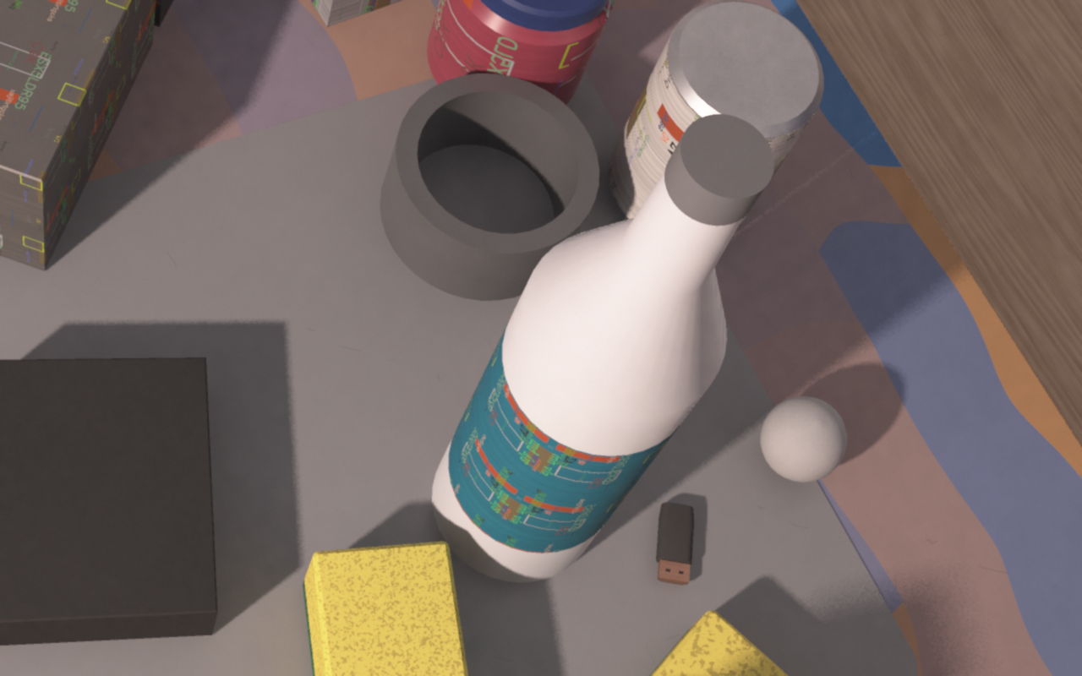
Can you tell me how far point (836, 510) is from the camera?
0.85 m

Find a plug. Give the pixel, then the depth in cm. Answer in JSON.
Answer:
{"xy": [674, 542], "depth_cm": 81.7}

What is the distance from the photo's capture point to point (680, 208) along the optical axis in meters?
0.56

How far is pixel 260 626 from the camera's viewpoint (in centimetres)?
76.5

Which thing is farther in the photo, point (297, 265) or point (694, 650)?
point (297, 265)

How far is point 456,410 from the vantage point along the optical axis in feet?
2.72

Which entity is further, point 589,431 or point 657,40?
point 657,40

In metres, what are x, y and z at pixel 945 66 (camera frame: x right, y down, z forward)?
(0.435, -0.292, 1.952)

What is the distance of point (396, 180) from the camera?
0.83 meters

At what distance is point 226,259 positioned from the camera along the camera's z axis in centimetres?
83.6

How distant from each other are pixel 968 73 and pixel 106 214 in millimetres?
1322

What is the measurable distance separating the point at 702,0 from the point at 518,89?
0.526 feet

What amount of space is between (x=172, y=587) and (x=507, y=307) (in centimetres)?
21.8

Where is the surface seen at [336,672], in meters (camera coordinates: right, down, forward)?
(-0.081, 0.133, 0.724)

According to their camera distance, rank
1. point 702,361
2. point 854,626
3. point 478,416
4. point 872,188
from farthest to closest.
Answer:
point 872,188 → point 854,626 → point 478,416 → point 702,361

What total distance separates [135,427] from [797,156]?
375 millimetres

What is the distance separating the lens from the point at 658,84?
2.701 feet

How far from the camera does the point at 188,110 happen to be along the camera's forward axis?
866 millimetres
